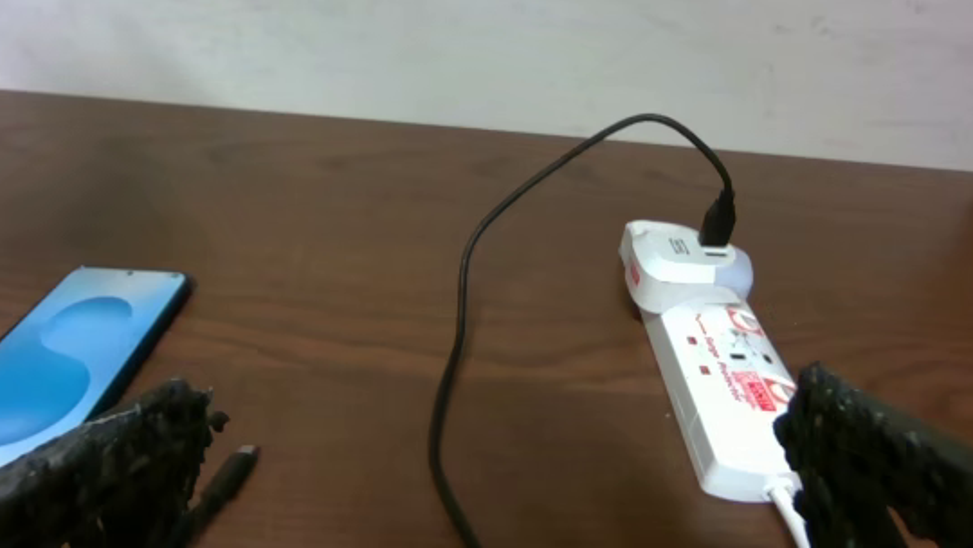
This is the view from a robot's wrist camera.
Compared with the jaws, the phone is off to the left.
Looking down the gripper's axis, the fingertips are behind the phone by 153 mm.
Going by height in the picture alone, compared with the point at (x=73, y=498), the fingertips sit higher.
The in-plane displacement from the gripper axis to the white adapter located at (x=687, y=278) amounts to 118 mm to the right and 102 mm down.
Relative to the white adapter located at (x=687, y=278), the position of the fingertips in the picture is lower.
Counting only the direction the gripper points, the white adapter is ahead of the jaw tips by 227 mm.
